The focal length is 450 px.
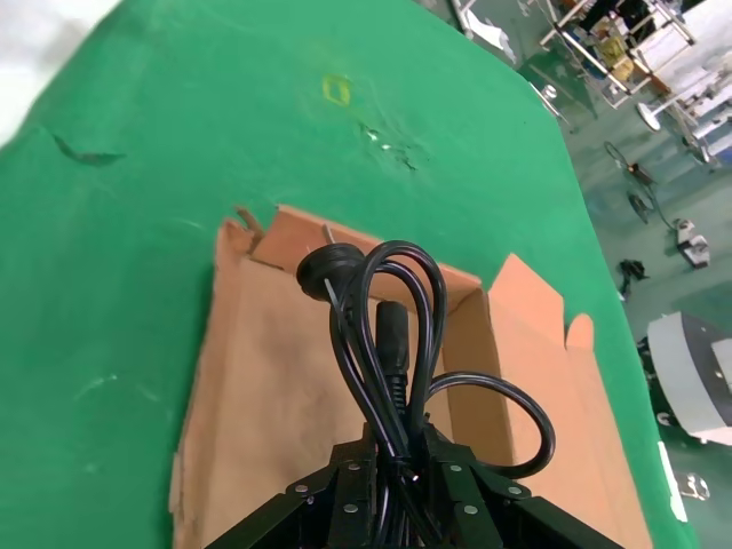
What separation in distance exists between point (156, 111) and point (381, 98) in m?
0.256

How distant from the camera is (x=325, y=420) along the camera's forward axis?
0.946 ft

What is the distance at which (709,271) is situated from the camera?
3421mm

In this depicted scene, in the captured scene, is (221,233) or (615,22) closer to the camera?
(221,233)

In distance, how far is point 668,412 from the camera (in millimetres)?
1937

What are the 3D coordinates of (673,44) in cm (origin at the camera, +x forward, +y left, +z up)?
(388.5, -267.1, 204.6)

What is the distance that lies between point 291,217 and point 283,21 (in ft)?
0.982

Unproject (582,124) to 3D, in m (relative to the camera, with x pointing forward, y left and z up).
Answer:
(3.481, -1.677, 1.199)

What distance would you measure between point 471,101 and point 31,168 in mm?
535

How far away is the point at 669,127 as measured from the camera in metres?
4.884

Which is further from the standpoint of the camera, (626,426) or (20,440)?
(626,426)

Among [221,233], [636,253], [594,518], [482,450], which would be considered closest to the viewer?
[221,233]

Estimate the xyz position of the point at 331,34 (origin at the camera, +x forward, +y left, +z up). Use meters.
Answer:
(0.504, 0.042, 0.274)

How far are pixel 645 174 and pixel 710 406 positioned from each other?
2576 millimetres

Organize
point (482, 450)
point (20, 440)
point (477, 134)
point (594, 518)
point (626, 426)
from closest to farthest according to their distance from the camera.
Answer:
point (20, 440) → point (482, 450) → point (594, 518) → point (626, 426) → point (477, 134)

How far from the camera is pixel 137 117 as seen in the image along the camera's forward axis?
314 mm

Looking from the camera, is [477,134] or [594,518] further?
[477,134]

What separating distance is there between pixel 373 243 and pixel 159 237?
0.139m

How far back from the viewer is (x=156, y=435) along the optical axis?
232mm

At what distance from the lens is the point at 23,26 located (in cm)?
30.2

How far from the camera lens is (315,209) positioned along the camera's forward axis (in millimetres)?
369

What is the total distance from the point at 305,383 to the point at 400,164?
0.868 ft

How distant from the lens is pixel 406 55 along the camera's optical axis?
0.581 metres
